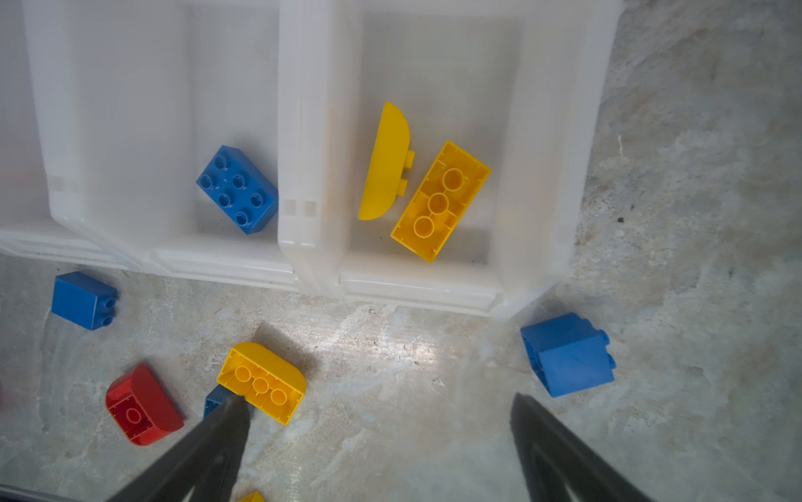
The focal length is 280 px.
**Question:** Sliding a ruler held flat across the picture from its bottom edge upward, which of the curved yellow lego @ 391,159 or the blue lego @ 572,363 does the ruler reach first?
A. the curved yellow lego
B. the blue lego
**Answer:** B

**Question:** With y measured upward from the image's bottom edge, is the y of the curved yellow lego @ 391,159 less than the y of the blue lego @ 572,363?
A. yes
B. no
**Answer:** B

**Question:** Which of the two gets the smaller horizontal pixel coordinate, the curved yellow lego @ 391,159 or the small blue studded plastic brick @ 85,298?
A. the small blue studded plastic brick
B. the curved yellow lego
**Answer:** A

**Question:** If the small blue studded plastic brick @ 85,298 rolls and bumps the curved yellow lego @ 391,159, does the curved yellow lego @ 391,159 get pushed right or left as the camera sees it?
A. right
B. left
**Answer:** A

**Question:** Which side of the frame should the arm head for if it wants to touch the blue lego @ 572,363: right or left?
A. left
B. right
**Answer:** B

